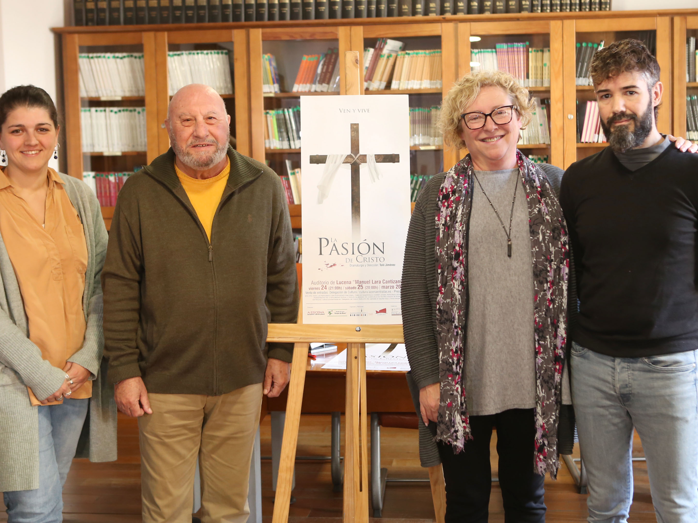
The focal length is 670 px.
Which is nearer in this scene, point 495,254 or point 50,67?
point 495,254

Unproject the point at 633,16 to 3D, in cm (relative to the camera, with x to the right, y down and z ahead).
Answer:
(163, -141, 385)

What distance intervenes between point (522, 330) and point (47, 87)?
347cm

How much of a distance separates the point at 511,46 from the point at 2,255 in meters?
3.11

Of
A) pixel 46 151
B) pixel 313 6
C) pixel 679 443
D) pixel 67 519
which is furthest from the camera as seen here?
pixel 313 6

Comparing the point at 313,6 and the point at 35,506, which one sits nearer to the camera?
the point at 35,506

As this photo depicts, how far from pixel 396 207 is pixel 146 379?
0.88 metres

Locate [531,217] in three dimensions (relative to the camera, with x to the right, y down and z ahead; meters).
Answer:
(0.46, -0.11, 1.69)

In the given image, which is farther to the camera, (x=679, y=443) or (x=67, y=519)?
(x=67, y=519)

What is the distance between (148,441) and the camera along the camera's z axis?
6.21 feet

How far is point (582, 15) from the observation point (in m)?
3.85

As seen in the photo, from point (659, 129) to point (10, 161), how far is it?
3378 mm

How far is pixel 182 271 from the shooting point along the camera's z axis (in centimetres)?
183

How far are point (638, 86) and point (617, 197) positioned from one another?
0.90ft

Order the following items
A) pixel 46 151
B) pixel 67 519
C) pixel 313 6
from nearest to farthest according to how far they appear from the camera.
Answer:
pixel 46 151
pixel 67 519
pixel 313 6

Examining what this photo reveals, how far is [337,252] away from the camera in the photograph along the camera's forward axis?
6.61 feet

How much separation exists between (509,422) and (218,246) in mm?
915

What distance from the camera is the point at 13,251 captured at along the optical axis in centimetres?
184

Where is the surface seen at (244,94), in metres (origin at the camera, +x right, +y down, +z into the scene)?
(-0.63, -1.00, 3.98)

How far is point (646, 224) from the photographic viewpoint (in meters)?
1.59

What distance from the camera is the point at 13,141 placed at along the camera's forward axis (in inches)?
73.0

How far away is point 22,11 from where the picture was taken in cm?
378

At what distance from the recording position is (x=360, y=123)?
1.98m
